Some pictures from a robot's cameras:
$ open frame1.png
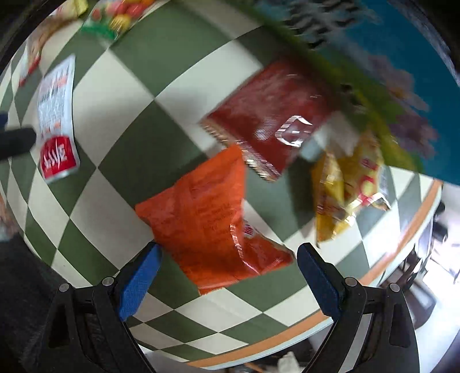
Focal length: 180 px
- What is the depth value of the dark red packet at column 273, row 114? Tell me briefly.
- 10.4 cm from the camera.
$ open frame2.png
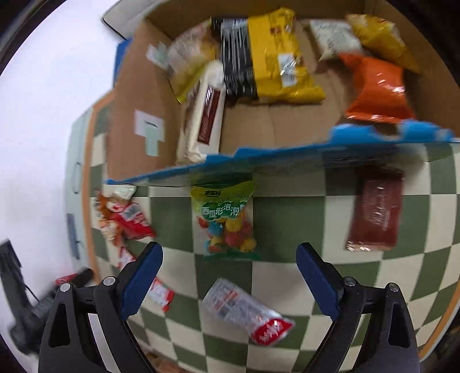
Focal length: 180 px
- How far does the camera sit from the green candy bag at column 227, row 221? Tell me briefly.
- Maybe 19.7 cm.
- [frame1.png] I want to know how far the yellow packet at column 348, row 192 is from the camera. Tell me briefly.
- The camera is 10.1 cm from the yellow packet at column 348, row 192.
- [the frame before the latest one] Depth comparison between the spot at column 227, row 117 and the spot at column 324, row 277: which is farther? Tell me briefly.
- Probably the spot at column 227, row 117.
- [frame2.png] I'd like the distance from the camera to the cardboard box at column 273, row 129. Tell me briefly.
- It's about 18.3 cm away.
